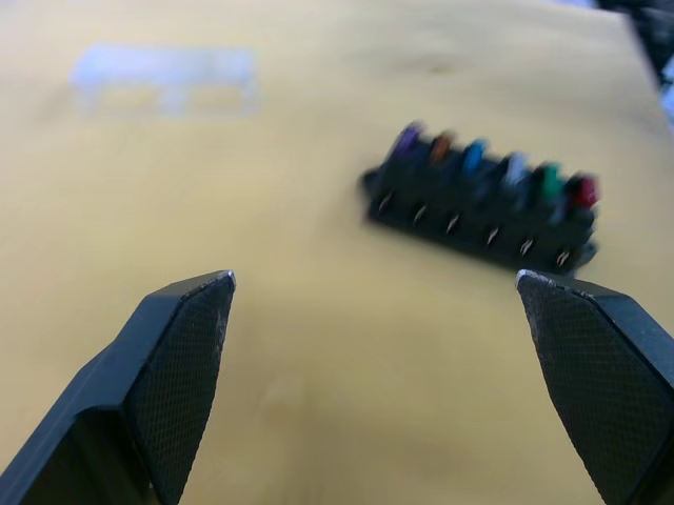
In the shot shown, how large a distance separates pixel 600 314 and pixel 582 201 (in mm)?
123

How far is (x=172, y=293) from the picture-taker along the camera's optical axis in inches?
3.10

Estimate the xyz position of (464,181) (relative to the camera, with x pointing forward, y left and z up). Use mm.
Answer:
(179, -55, 32)

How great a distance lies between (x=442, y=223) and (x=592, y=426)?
12.6cm

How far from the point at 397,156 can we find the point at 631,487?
14.9cm

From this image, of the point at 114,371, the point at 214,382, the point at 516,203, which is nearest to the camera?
the point at 114,371

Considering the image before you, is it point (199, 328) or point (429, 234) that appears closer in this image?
point (199, 328)

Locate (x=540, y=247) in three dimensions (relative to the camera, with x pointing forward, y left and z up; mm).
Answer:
(181, -88, 4)

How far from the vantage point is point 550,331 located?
0.289ft

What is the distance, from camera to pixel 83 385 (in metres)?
0.059

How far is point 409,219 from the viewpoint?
19.3cm

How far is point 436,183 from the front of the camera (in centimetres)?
18.2

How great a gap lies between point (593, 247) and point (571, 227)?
2.0 centimetres

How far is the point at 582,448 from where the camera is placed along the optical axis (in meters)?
0.075

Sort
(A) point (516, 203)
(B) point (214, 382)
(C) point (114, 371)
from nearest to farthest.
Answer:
(C) point (114, 371) < (B) point (214, 382) < (A) point (516, 203)

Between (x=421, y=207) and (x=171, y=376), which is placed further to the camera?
(x=421, y=207)

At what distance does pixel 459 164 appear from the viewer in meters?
0.184

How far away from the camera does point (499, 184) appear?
17.9cm

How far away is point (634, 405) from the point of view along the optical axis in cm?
6.2

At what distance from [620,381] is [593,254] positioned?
14.0 cm

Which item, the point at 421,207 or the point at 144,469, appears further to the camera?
the point at 421,207

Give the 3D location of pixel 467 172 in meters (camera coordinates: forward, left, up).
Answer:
(0.180, -0.056, 0.036)
